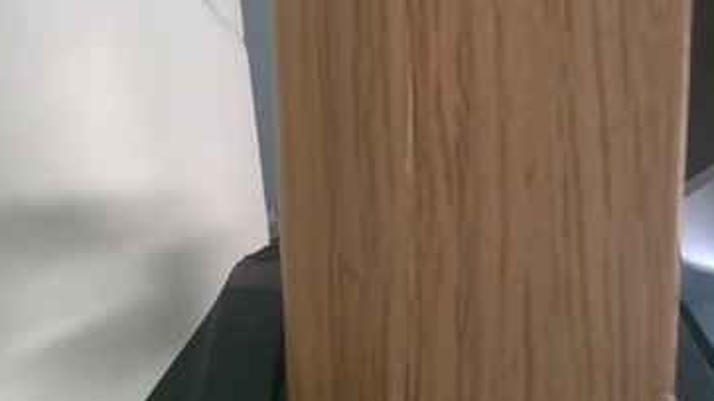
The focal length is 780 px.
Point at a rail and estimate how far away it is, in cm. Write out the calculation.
Location: (478, 190)
Endpoints: (279, 189), (681, 189)
Size in the image = 681 - 279 = 402 px
Actual size: about 2.9 cm
Distance from the camera = focal length * actual size / size in the image = 780 * 2.9 / 402 = 5.6 cm
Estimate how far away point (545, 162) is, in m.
0.055
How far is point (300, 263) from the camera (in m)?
0.059
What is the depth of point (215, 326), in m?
0.072
